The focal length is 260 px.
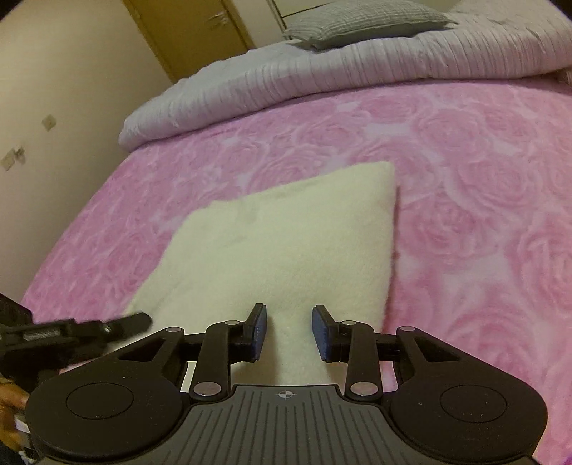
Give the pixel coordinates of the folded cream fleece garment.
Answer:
(271, 246)

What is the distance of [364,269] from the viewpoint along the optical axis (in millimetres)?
177

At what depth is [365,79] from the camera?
490mm

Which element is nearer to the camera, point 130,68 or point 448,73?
point 448,73

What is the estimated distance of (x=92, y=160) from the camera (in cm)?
141.6

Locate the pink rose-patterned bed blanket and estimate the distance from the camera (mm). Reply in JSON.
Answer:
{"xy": [464, 200], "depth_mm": 241}

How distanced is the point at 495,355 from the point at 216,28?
2347mm

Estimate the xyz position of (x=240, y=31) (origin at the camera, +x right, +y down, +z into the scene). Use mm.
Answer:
(-344, -1654, 1503)

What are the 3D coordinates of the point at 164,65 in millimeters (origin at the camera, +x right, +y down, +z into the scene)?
(-1094, -1676, 1814)

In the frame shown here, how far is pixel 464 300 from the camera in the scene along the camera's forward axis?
0.178m

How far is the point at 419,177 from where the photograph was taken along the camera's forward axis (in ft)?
0.948

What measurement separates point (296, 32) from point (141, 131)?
0.648m

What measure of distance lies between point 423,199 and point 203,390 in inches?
11.13

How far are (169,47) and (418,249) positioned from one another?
2.534m

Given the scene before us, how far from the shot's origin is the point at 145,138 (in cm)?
84.3

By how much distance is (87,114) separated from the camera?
51.84 inches

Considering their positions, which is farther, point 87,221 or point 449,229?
point 87,221

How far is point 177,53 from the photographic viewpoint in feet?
5.594

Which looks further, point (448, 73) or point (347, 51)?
point (347, 51)
